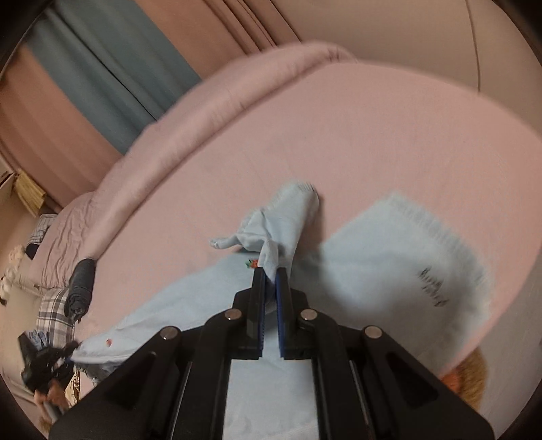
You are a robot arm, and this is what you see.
Input: Which one is more in the foreground, the point at [113, 314] or the point at [324, 141]?
Output: the point at [324, 141]
Input: Range to the spot at pixel [389, 270]?
Output: about 5.4 inches
Input: In terms of distance from the camera, does the point at [161, 106] exceed the point at [288, 150]? True or false?
Output: true
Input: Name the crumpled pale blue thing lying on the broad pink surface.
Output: a piece of cloth or clothing
Input: How far do you reckon the spot at pixel [389, 270] is from the point at [161, 106]?
Output: about 57.1 inches
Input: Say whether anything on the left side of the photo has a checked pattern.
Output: Yes, there is something with a checked pattern on the left side.
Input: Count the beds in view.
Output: one
